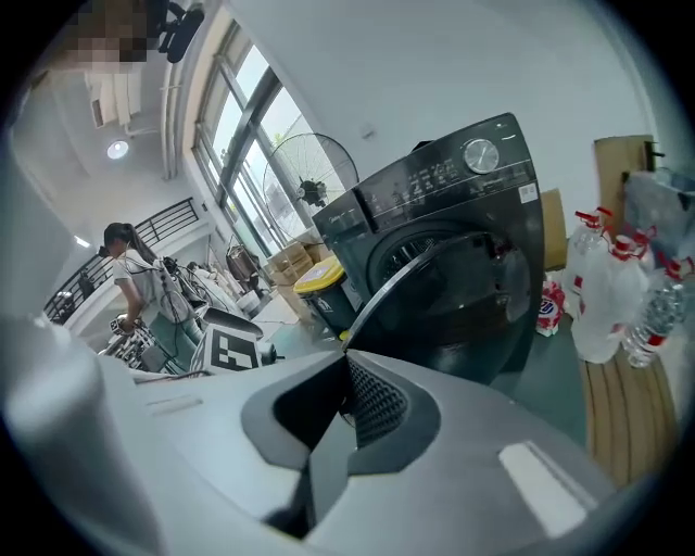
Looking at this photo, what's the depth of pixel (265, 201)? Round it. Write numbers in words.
two hundred thirty-five centimetres
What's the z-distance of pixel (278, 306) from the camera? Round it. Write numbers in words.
two hundred sixty-three centimetres
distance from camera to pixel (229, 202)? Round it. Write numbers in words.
three hundred fourteen centimetres
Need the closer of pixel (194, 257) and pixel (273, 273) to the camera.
pixel (273, 273)
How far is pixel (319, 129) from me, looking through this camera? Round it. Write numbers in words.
one hundred five centimetres
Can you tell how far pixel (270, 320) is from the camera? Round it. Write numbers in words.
two hundred twenty-eight centimetres
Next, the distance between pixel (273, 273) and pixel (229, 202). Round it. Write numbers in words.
three hundred five centimetres
